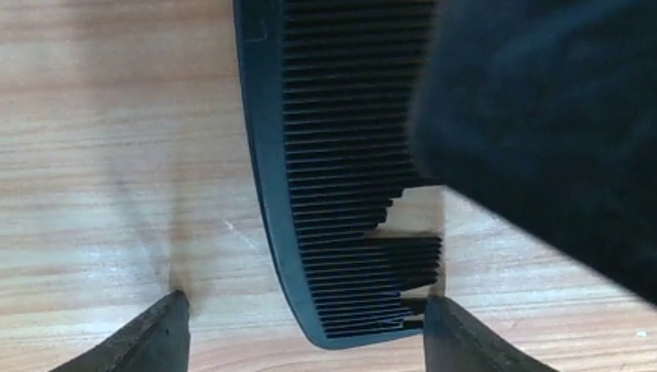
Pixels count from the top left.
(1) From where this photo was taken, how far away is point [357, 161] in centimeters? Leave out the unit.
Solution: 12.1
(2) What is the depth value of point [336, 90] in centimeters? Leave out the unit.
Solution: 11.1
(3) Pick the nearer of point [509, 267] and point [478, 330].
Solution: point [478, 330]
(4) Depth estimate for point [343, 182], please. Give it in centimeters. Leave out the unit.
Solution: 12.4
